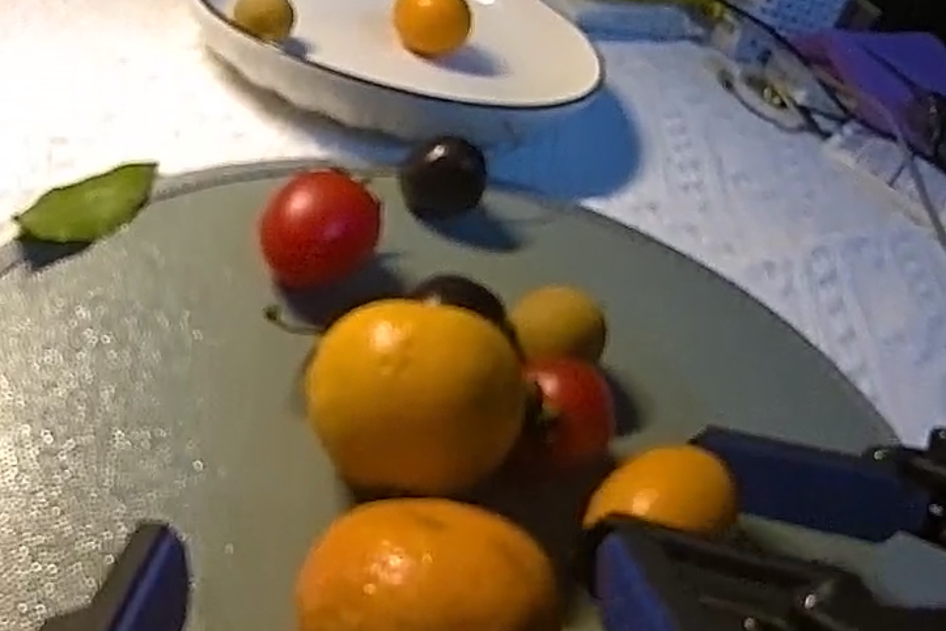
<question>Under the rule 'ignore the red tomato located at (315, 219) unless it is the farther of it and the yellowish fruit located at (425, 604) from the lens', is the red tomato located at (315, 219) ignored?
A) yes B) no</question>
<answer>B)</answer>
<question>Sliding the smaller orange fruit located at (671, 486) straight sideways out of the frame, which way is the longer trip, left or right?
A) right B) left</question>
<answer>B)</answer>
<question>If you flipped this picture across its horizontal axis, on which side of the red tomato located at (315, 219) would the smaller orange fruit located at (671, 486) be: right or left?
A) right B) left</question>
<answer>A)</answer>
